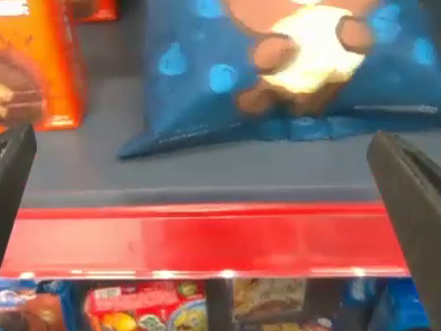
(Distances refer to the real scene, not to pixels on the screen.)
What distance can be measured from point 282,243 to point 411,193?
13.3 centimetres

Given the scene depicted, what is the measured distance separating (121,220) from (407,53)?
0.575 ft

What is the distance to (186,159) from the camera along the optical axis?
0.812 ft

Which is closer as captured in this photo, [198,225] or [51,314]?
[198,225]

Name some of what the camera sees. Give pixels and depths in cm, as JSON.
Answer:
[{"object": "red edge strip", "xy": [168, 239], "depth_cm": 22.8}, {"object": "bear-print bag", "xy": [298, 32], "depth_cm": 22.5}]

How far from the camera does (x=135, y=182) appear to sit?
0.232 m

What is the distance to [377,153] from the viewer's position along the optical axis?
12.3 cm

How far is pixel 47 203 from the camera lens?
225 mm

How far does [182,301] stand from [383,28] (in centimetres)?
40.6

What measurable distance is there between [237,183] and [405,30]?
12.0cm

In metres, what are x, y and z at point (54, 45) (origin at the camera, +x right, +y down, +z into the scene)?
(-0.095, -0.069, 0.234)

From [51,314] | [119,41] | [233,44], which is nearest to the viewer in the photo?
[233,44]

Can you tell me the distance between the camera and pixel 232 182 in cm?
23.4

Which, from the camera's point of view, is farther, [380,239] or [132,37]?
[132,37]

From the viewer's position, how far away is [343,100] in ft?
0.802

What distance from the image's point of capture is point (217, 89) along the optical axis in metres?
0.225

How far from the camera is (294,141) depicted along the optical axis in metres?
0.261

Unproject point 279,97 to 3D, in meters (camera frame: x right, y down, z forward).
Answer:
(0.031, -0.037, 0.235)
